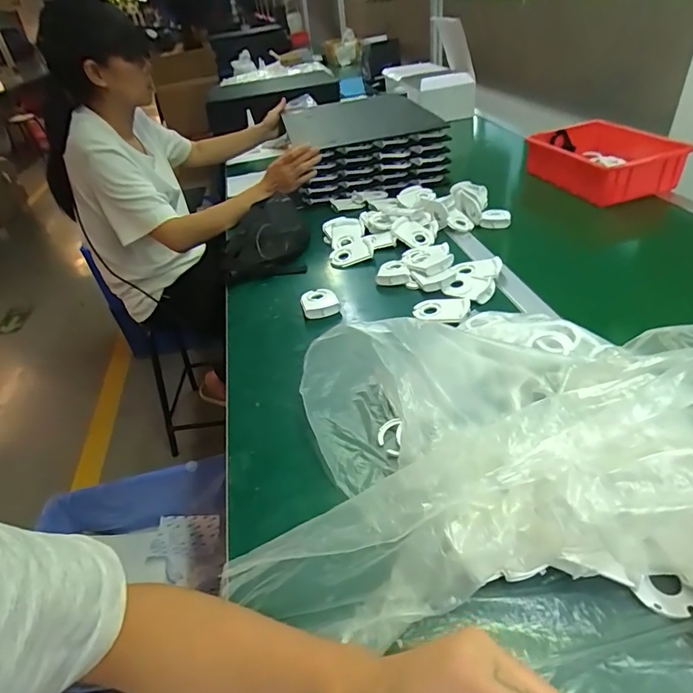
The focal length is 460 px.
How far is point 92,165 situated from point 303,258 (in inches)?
20.57

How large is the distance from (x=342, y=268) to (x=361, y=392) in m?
0.361

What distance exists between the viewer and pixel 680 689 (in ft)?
1.057

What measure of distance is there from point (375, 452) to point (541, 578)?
0.198 m

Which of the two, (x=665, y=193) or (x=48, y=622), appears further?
(x=665, y=193)

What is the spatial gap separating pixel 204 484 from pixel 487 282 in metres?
1.011

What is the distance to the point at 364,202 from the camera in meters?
1.131

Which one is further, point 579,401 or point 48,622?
point 579,401

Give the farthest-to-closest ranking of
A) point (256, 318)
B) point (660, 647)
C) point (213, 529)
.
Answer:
point (213, 529), point (256, 318), point (660, 647)

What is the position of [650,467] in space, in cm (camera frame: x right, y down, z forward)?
(21.7, 8.6, 32.8)

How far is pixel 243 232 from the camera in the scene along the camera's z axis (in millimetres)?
919

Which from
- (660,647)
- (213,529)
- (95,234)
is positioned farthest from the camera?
(213,529)

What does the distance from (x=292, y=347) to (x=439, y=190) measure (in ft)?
2.354

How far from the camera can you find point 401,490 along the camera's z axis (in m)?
0.411

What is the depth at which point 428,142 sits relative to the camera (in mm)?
1112

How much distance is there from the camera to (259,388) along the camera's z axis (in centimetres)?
60.9

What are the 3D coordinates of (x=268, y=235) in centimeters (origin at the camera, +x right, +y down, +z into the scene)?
(-15.2, -21.7, 90.5)

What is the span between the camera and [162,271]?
125.4 cm

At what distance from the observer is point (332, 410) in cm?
55.9

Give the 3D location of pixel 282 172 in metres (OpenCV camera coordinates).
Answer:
(-0.145, -0.391, 1.040)

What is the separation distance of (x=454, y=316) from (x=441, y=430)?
27.6 centimetres

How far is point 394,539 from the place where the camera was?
0.379 metres

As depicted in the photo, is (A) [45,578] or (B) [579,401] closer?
(A) [45,578]
